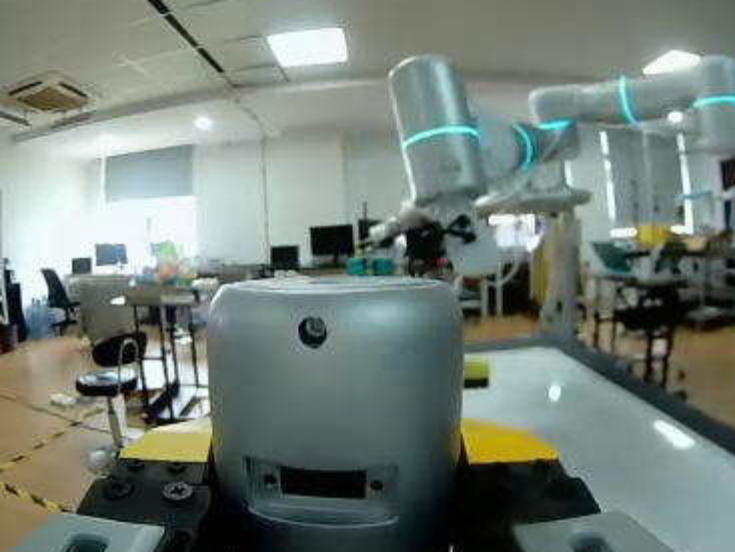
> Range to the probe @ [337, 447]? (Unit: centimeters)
7.0cm from the camera.
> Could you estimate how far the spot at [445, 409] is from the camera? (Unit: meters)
The spot at [445, 409] sits about 0.077m away.
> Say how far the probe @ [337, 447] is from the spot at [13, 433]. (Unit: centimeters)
Approximately 272.3cm.
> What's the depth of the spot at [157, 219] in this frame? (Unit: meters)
4.900m or so.
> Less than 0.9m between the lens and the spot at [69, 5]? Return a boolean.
False
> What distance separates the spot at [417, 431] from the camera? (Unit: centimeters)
I'd say 7.3cm.
